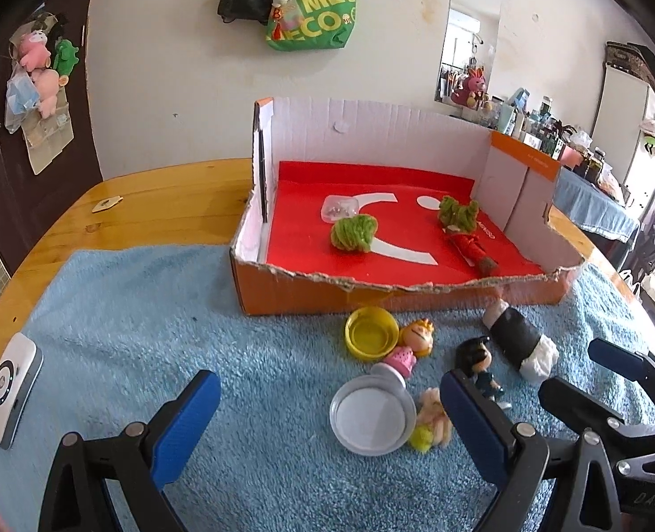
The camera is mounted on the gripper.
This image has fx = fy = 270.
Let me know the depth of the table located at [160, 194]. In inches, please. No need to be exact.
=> 13 in.
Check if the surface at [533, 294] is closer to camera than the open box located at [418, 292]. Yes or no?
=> No.
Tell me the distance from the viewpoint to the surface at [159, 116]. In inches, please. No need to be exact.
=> 39 in.
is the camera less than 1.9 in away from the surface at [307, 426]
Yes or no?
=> No.
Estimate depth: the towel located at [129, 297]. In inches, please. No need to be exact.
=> 7 in.
